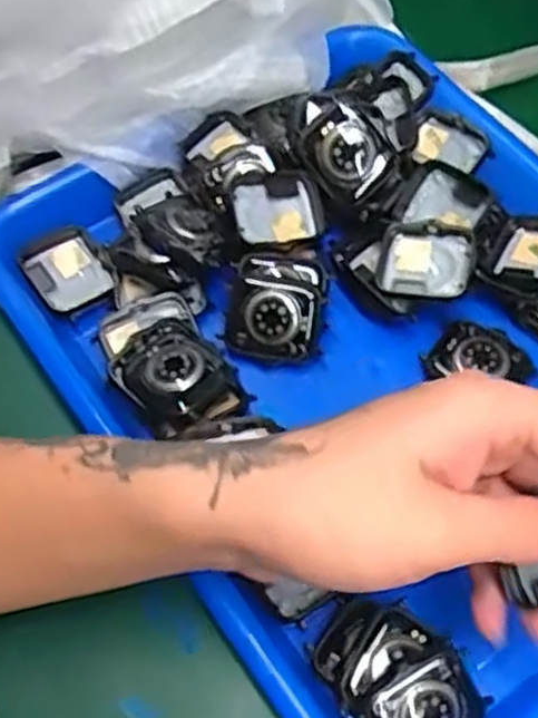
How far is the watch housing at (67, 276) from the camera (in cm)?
40.8
